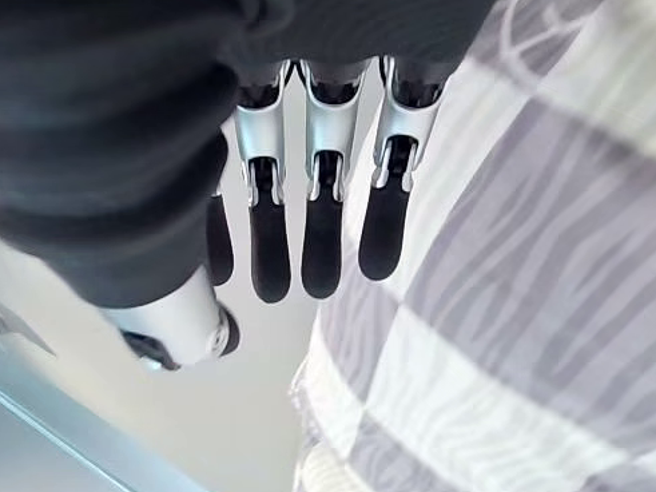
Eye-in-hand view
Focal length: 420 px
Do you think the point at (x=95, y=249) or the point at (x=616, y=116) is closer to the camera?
the point at (x=95, y=249)
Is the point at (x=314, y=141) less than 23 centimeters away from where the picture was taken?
yes
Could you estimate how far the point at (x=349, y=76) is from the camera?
~11.8 centimeters
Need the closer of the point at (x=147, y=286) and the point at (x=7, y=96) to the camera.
the point at (x=7, y=96)
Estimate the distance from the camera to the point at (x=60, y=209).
~6.1 centimeters
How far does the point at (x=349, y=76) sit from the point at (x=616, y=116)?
~9.9 centimeters
